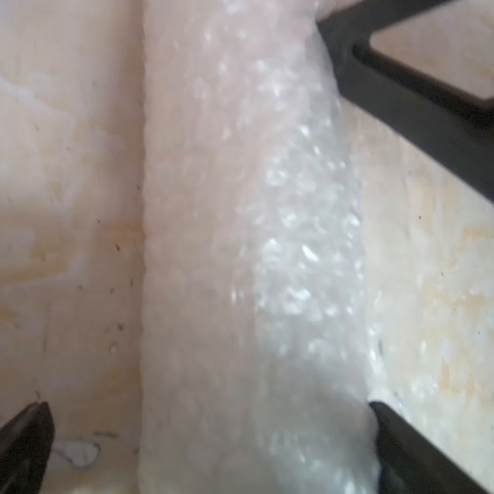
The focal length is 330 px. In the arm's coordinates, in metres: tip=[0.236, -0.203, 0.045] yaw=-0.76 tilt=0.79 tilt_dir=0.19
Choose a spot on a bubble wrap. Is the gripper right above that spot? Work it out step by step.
Bubble wrap: at (258, 353)
Spot straight below the gripper: (154, 387)
Offset right in the picture ≈ 0.004 m
Offset up in the picture ≈ 0.020 m
Picture right, in the arm's axes = (cos(yaw), sin(yaw)) = (cos(-0.76), sin(-0.76)) = (0.725, -0.689)
Picture up, in the arm's axes = (-sin(yaw), cos(yaw)) = (0.689, 0.725)
Move = offset right * picture right + offset up * picture up = 0.004 * (0.725, -0.689) + 0.020 * (0.689, 0.725) = (0.017, 0.012) m
New position = tip + move = (0.236, -0.203) + (0.017, 0.012) = (0.253, -0.191) m
Distance to move = sqrt(0.017^2 + 0.012^2) = 0.021 m
Lined up (within 0.02 m)? 0.021 >= 0.02, so no
